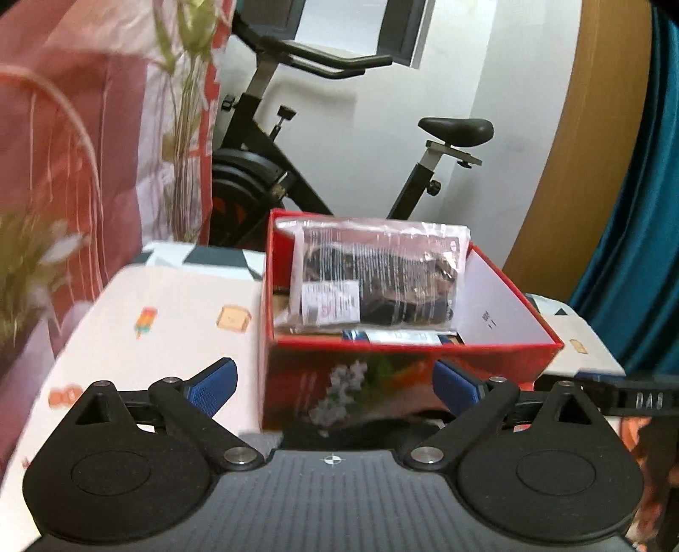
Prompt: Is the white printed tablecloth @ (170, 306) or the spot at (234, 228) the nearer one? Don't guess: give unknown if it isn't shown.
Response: The white printed tablecloth @ (170, 306)

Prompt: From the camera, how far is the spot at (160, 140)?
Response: 0.423 meters

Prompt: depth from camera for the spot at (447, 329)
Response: 0.425 meters

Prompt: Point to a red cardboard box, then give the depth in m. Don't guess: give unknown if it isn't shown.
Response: (297, 382), 0.220 meters

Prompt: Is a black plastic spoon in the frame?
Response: No

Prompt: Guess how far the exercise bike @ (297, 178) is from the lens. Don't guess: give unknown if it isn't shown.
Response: 0.914 meters

